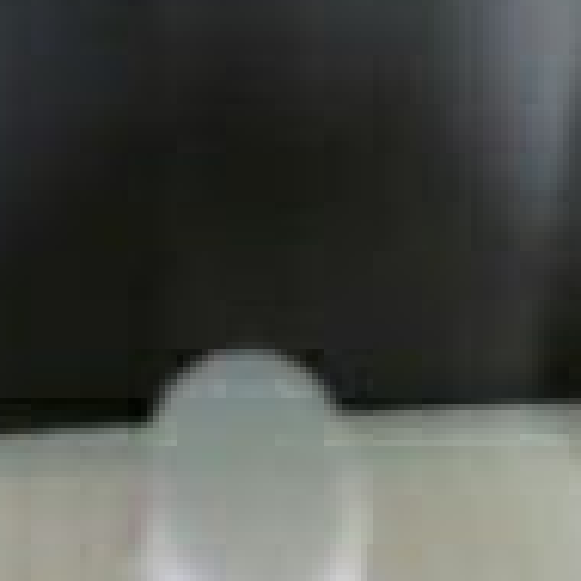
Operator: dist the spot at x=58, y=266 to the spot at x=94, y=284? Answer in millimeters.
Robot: about 5 mm
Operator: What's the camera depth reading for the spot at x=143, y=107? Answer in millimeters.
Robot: about 108 mm
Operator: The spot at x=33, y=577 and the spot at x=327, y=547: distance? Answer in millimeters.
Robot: about 43 mm
